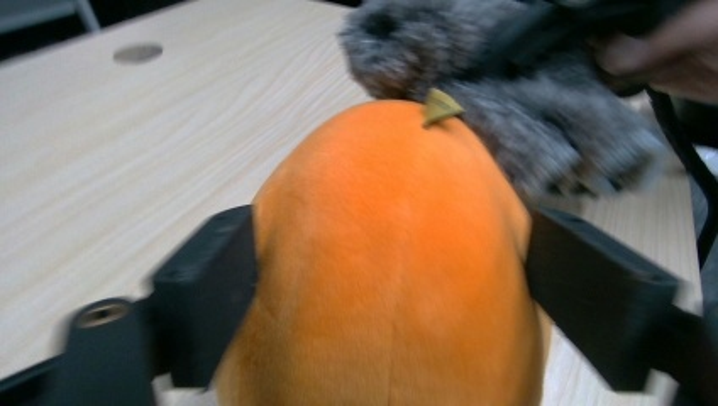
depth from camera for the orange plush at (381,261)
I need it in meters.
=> Close to 0.081 meters.
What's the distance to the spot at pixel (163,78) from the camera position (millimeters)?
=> Somewhere near 357 millimeters.
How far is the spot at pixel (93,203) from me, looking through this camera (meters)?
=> Approximately 0.240 meters.
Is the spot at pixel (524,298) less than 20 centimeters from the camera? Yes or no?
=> Yes
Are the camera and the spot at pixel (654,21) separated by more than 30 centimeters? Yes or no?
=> No
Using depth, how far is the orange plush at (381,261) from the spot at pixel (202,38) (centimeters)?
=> About 44.4 centimeters apart.
